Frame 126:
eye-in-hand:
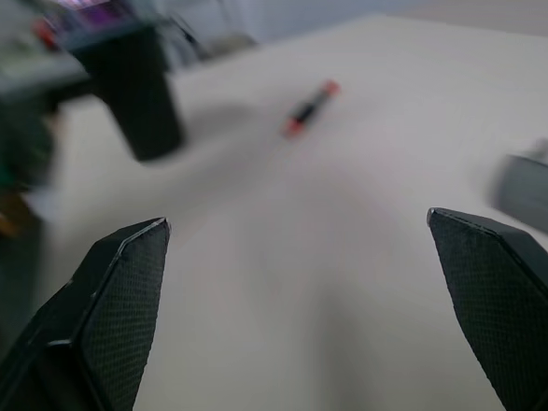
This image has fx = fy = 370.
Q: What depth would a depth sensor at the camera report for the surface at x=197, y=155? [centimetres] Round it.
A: 38
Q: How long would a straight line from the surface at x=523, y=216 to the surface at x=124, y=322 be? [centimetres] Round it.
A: 23
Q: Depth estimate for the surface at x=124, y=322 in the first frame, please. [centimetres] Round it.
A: 7
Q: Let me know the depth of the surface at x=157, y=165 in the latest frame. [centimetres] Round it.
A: 38
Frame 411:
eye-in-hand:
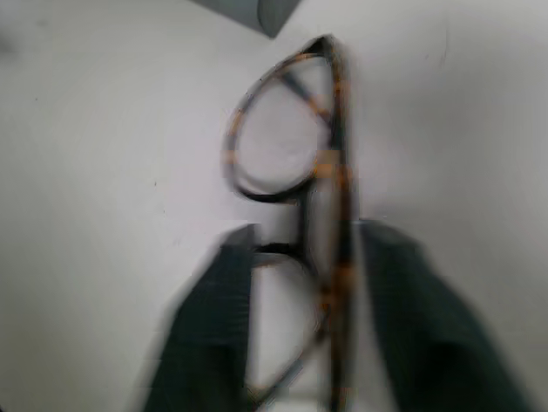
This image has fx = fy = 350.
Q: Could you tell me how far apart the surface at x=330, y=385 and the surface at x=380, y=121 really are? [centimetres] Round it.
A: 9
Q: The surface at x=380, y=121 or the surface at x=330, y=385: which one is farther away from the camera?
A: surface at x=380, y=121
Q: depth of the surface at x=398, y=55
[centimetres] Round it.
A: 13
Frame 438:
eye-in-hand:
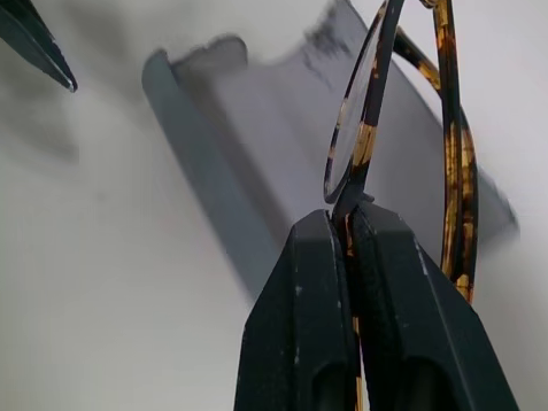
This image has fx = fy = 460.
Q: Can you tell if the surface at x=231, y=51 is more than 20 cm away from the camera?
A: Yes.
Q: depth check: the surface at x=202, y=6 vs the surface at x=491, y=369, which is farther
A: surface at x=202, y=6
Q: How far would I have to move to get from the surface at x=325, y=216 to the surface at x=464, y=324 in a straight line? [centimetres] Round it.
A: 4
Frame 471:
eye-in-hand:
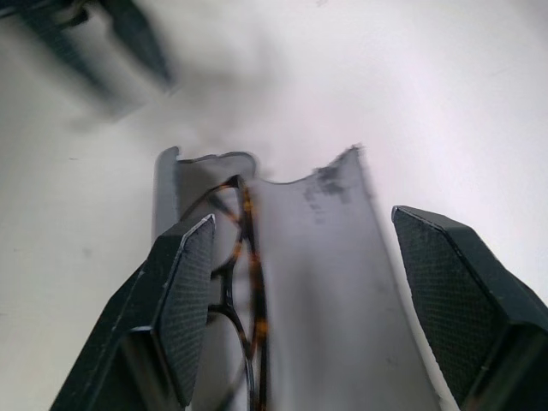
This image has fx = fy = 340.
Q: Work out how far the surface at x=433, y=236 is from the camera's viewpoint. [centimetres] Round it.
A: 8
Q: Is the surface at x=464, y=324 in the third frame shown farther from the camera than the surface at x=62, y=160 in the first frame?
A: No.
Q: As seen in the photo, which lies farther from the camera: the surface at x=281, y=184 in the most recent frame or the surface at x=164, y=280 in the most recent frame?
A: surface at x=281, y=184 in the most recent frame
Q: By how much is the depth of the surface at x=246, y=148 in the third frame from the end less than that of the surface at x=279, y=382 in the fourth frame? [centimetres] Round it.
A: 2
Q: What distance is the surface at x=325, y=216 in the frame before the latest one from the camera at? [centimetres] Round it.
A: 9
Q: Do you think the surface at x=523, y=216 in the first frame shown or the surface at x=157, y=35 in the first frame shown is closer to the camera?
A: surface at x=523, y=216 in the first frame shown
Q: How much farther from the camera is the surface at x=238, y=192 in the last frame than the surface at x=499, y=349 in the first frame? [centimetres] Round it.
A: 14
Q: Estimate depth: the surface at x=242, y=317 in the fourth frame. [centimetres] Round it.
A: 17
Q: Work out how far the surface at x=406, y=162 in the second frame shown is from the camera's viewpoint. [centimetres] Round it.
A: 12
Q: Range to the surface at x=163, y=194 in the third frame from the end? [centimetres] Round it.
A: 14
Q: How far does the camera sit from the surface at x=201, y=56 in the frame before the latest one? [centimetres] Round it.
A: 26
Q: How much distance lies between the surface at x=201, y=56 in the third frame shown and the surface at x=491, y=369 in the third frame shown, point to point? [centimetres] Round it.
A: 24
